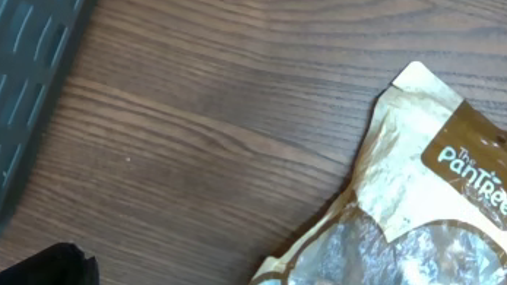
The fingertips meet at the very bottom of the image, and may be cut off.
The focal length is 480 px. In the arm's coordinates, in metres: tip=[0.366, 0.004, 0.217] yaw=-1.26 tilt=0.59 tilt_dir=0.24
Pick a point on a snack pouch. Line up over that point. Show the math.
Snack pouch: pixel (460, 221)
Where the gripper would land: (300, 198)
Gap right in the image: about 0.096 m
Gap up in the image: about -0.011 m
Image right, in the arm's axes = (cos(yaw), sin(yaw)) = (cos(-1.26), sin(-1.26)) = (0.306, -0.952)
Image up, in the arm's axes = (-sin(yaw), cos(yaw)) = (0.952, 0.306)
Move = gap right * image right + gap up * image up = 0.096 * (0.306, -0.952) + (-0.011) * (0.952, 0.306) = (0.019, -0.095) m
Goal = tip + move = (0.366, 0.004) + (0.019, -0.095) = (0.385, -0.091) m
Distance to move = sqrt(0.019^2 + (-0.095)^2) = 0.097 m
Lined up before the move (within 0.02 m)? 0.097 >= 0.02, so no
